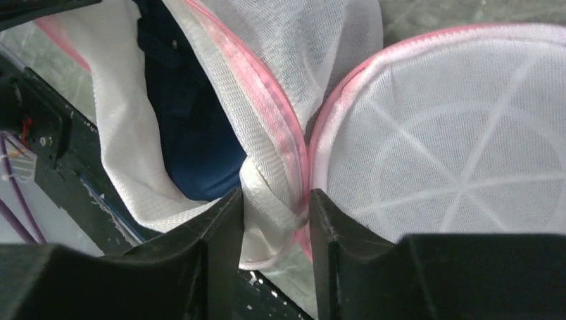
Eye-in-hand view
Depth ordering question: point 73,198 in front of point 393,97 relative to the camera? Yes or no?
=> no
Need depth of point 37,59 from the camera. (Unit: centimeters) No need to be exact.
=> 37
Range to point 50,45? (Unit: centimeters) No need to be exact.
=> 35
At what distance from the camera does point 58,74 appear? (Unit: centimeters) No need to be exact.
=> 35
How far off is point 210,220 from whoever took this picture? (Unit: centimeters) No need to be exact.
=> 10
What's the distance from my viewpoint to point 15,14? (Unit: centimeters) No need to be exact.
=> 14
